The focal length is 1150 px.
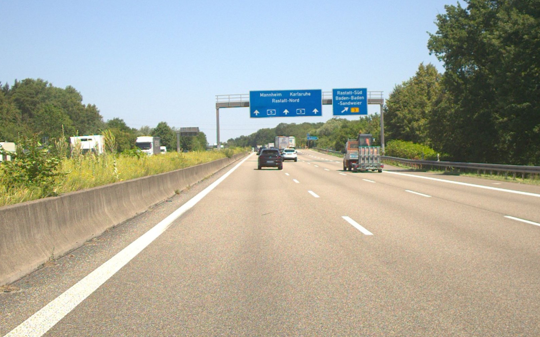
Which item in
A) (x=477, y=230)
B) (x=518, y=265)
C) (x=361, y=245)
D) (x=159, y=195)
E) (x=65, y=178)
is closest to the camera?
(x=518, y=265)

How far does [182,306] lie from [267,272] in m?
3.31

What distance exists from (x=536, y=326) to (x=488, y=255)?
6.94 meters

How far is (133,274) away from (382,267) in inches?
131

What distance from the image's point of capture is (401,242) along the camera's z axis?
1950cm

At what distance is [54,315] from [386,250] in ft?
26.6

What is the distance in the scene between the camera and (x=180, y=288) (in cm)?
1288

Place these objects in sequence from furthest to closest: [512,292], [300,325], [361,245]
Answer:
[361,245], [512,292], [300,325]

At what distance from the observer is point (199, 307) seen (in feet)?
37.0

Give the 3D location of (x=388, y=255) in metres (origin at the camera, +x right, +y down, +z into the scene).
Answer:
(1.75, 1.28, 17.12)

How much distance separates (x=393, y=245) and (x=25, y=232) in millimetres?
6755

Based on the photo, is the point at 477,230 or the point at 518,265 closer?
the point at 518,265

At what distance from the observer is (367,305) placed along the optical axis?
11.5 meters

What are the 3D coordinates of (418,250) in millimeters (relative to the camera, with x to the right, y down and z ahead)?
(2290, 1259, 17867)

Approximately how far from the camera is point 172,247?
18208 millimetres

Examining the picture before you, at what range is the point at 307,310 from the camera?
1110 centimetres

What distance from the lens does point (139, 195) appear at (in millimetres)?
27181

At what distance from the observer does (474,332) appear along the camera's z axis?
988 cm

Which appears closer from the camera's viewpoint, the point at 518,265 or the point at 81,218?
the point at 518,265

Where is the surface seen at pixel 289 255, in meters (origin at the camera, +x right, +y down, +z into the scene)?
(0.29, 1.27, 17.12)

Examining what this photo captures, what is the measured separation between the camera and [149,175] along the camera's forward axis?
3146 cm

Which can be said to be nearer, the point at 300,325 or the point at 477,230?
the point at 300,325

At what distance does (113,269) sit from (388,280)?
11.7ft
